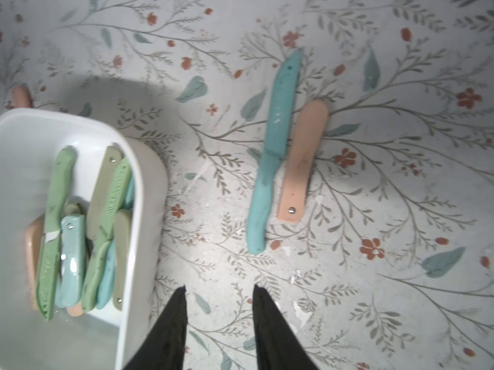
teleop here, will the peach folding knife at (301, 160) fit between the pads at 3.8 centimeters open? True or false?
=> True
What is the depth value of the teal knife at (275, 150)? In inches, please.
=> 7.3 inches
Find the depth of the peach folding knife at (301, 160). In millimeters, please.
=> 178 millimeters
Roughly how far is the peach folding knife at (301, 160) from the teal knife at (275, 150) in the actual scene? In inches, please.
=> 0.9 inches
